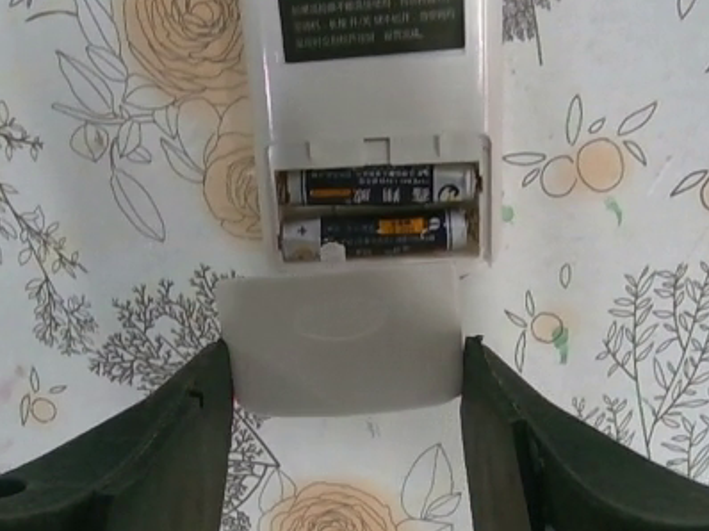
Find which of the point at (446, 303) and the point at (141, 164) lies farther from the camera.
=> The point at (141, 164)
Estimate depth: the point at (141, 114). I need it in centimetres.
=> 16.7 cm
How much larger is the depth of the point at (139, 343) than that of the point at (492, 376) in centimetres?
=> 6.6 cm
Could you estimate how far the point at (243, 136) is from the camera in centimetres?
=> 16.7 cm
In three-dimensional space, how far apart are the point at (446, 303) and the point at (141, 164) in centimetres?
=> 8.3 cm
